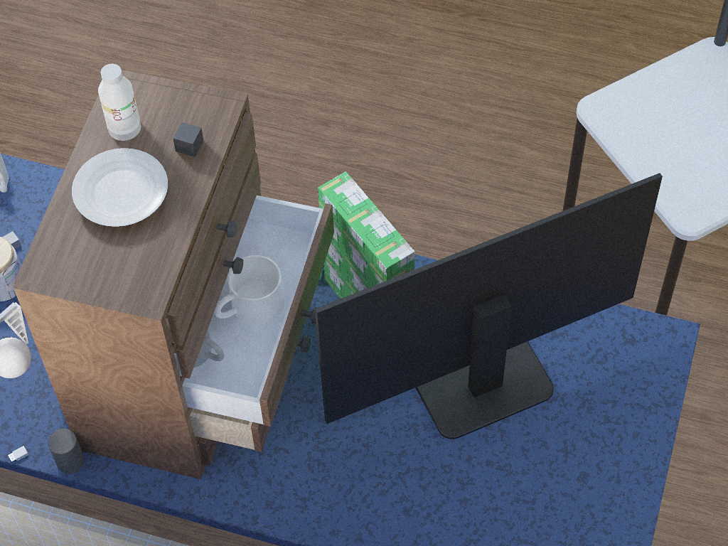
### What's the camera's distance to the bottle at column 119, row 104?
approximately 7.5 ft

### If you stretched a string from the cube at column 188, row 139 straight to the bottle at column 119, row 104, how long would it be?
approximately 0.4 ft

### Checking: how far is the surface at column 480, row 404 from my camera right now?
approximately 8.9 ft

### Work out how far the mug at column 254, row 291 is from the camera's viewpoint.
approximately 8.5 ft

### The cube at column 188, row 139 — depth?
approximately 7.6 ft

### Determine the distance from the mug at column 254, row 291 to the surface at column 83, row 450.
approximately 1.4 ft

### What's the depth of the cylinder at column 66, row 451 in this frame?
approximately 8.5 ft

